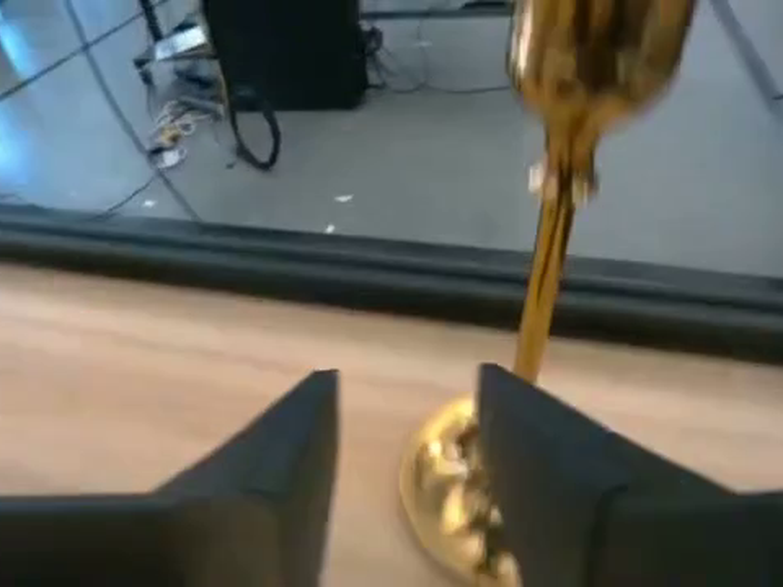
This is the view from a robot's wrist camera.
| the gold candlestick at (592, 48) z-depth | 85 millimeters |
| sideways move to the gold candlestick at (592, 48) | 27 millimeters right |
